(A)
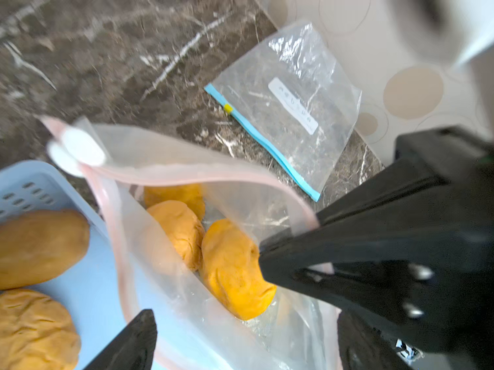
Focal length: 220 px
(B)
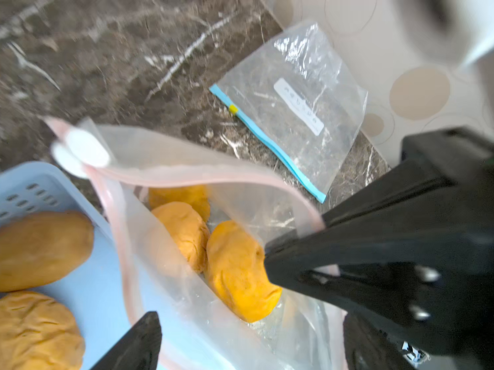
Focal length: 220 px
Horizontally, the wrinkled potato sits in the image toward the left.
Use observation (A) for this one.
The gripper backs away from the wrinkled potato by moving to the right.
